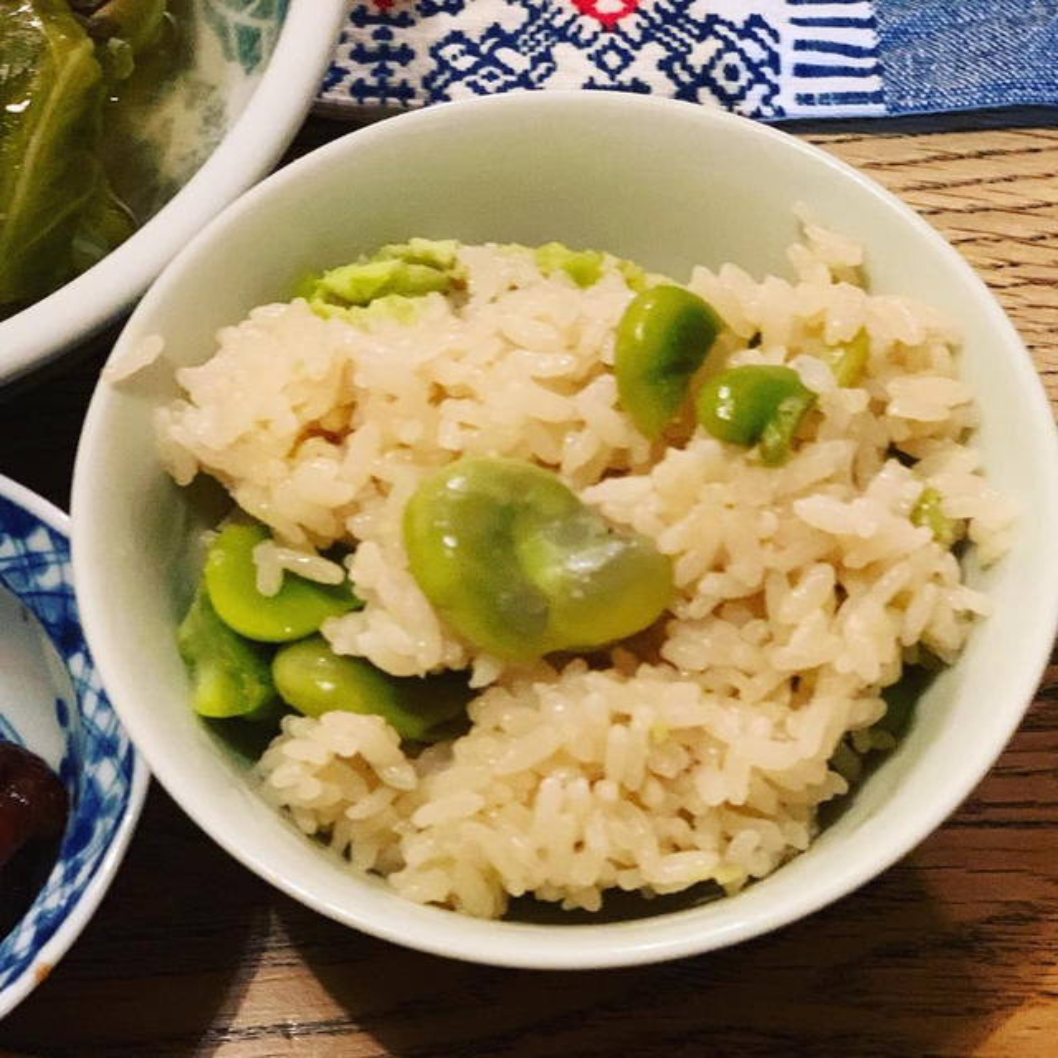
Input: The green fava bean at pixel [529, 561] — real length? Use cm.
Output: Roughly 2.9 cm.
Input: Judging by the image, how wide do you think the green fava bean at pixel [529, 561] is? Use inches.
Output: Roughly 0.8 in.
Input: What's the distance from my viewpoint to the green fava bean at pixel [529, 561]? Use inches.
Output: Roughly 8.3 in.
